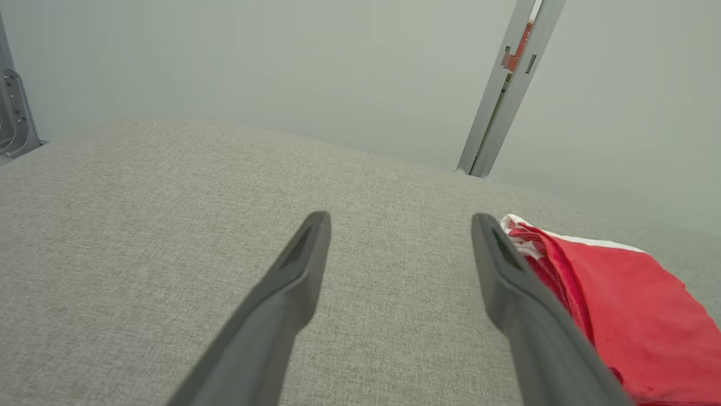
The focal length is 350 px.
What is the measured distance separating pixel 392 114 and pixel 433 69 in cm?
11.9

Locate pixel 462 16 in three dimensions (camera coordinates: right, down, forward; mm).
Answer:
(180, -331, 599)

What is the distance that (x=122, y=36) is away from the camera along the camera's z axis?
0.702 metres

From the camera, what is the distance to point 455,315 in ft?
0.771

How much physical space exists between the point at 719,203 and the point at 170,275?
1.060 meters

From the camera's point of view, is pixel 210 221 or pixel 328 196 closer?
pixel 210 221

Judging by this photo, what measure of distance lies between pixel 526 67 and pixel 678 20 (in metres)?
0.267

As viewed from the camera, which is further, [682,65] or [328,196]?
[682,65]

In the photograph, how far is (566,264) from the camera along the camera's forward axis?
0.219m

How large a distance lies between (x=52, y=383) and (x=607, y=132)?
0.852 m

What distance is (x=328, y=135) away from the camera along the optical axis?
0.753 metres

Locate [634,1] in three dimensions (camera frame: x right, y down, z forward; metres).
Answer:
(0.470, -0.347, 0.545)

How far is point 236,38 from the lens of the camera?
676mm

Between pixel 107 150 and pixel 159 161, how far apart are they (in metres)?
0.055

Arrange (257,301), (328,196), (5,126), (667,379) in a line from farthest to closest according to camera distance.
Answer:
1. (5,126)
2. (328,196)
3. (667,379)
4. (257,301)

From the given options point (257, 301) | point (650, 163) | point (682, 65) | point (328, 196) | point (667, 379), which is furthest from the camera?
point (650, 163)

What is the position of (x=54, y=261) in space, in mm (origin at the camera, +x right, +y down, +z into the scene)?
(-194, 37, 230)

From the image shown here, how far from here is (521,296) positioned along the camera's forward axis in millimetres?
73

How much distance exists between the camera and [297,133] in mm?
759

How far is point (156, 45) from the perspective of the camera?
70.3 cm

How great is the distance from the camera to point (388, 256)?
27.3cm

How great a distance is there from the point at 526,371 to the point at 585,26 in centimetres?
71.7

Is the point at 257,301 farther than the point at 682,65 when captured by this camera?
No
